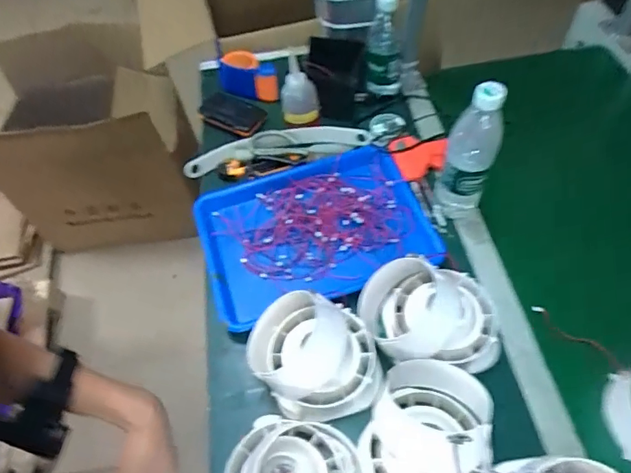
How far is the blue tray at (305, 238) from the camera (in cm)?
73.1
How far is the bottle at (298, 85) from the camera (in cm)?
80.9
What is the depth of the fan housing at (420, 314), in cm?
60.5
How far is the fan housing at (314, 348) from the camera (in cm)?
59.0
